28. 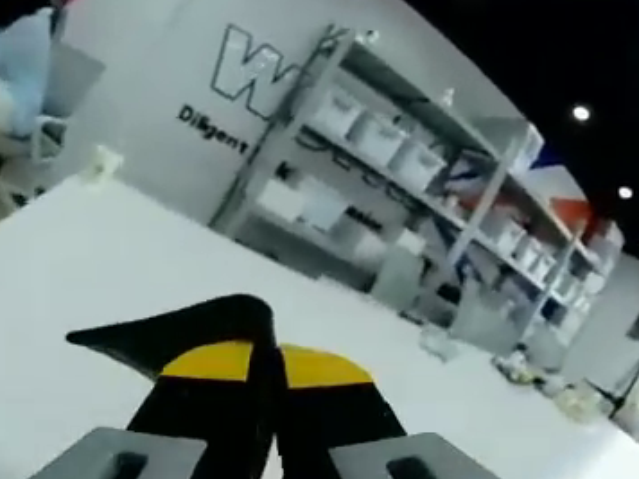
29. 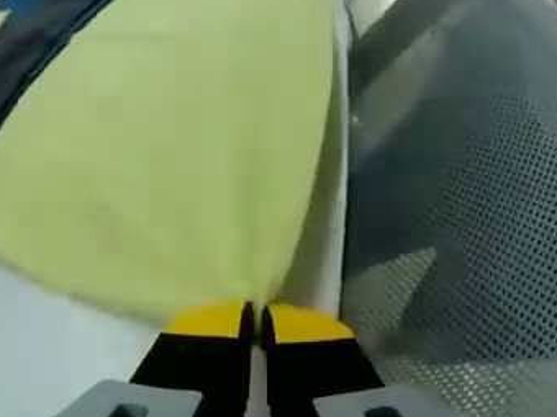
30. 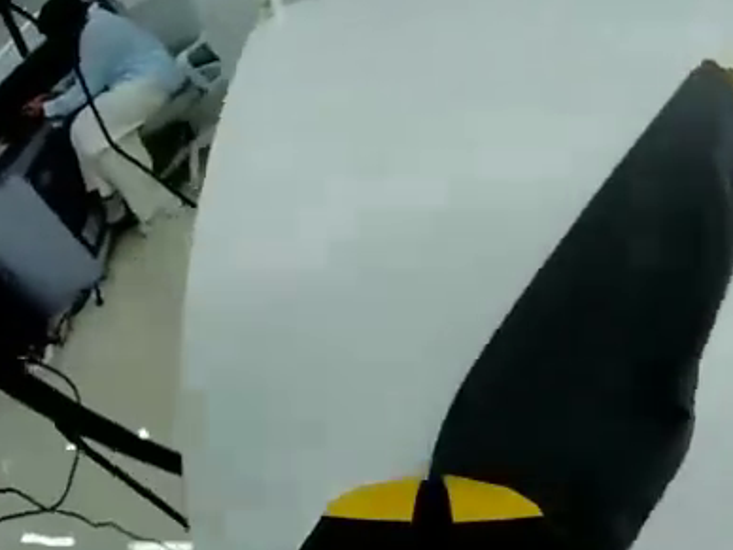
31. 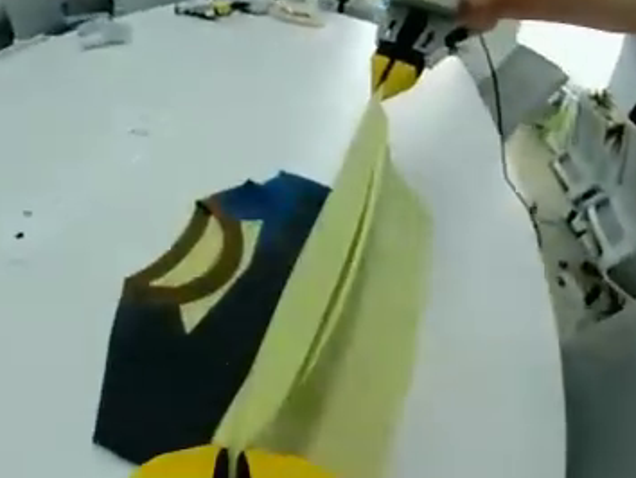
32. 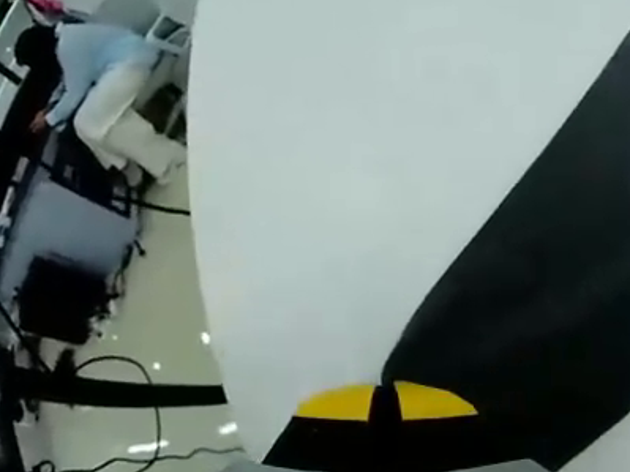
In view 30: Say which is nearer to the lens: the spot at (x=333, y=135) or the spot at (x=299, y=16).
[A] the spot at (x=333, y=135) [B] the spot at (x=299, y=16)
A
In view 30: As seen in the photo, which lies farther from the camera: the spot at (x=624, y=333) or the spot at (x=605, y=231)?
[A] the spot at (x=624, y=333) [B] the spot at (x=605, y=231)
B
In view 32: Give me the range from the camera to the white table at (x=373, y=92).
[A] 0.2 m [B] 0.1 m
A
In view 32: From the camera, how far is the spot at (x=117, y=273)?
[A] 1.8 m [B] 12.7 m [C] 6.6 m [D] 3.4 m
A
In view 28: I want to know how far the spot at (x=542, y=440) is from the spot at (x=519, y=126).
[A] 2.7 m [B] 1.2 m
A
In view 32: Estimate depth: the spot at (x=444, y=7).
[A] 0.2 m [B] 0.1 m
A
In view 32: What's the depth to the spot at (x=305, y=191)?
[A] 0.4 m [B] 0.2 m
B
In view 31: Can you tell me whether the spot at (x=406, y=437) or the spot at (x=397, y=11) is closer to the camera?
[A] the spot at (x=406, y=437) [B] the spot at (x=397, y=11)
A
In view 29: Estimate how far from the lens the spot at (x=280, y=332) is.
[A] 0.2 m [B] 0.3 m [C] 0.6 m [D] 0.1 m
D
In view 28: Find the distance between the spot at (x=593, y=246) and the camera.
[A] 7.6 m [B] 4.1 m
B
